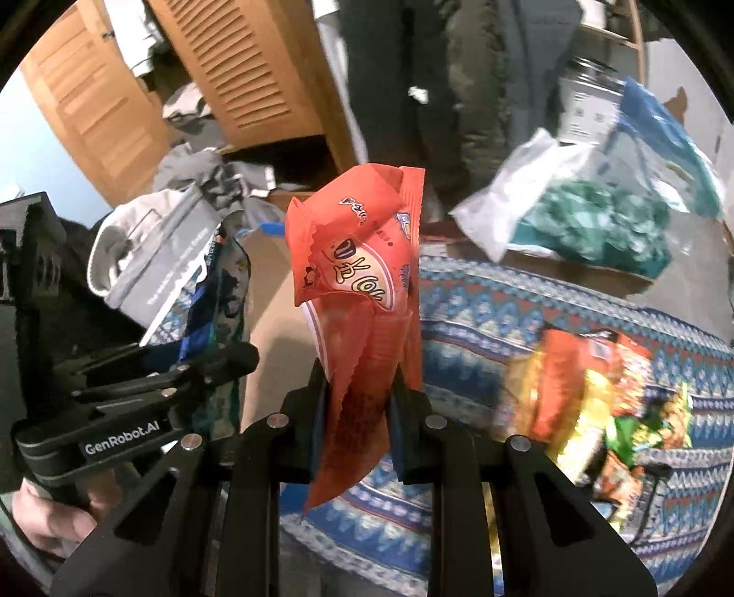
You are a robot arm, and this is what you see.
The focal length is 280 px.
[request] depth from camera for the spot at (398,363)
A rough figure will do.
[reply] Maybe 0.10 metres.
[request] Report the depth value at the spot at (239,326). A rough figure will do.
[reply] 0.15 metres.
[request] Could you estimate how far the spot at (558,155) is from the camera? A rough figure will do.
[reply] 0.35 metres, roughly.
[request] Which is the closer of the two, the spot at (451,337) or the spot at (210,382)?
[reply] It's the spot at (210,382).
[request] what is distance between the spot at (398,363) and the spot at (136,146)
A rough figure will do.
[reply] Close to 1.30 metres.
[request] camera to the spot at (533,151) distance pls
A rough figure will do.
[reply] Close to 0.36 metres.
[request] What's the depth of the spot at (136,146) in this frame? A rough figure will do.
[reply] Its depth is about 0.77 metres.
